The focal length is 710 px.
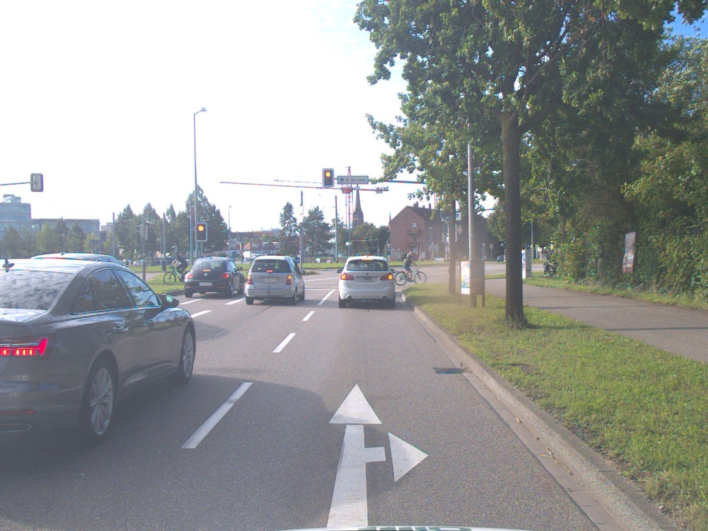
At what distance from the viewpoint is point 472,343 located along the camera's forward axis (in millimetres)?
11763

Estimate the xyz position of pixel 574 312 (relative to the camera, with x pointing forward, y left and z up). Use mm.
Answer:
(16948, -5271, -1060)

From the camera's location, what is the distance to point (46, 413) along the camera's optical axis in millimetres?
4857

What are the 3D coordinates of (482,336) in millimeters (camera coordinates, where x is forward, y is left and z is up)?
(12737, -2315, -1213)

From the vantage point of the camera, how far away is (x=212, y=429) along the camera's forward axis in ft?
21.7

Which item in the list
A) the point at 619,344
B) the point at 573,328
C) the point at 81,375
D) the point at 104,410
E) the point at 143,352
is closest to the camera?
the point at 81,375

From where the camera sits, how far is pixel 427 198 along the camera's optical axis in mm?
23236

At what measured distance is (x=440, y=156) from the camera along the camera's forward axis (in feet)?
78.1

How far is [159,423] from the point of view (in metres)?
6.81

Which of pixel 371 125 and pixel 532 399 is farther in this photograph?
pixel 371 125

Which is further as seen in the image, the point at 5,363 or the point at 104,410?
the point at 104,410

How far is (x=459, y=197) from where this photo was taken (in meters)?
24.0

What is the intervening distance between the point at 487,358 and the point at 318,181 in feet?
98.8

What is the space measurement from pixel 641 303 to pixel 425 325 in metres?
5.85

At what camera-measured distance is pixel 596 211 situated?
24.3 meters

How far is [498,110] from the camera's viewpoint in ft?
46.9

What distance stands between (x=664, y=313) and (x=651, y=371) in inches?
284

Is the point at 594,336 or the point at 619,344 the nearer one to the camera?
the point at 619,344

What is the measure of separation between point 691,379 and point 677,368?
828 mm

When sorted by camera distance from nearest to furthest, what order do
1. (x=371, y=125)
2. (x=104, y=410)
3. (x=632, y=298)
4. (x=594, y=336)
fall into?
1. (x=104, y=410)
2. (x=594, y=336)
3. (x=632, y=298)
4. (x=371, y=125)

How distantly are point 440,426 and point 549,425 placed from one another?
103cm

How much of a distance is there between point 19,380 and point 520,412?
463 cm

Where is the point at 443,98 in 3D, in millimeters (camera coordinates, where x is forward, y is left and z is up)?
(14888, -1876, 3340)
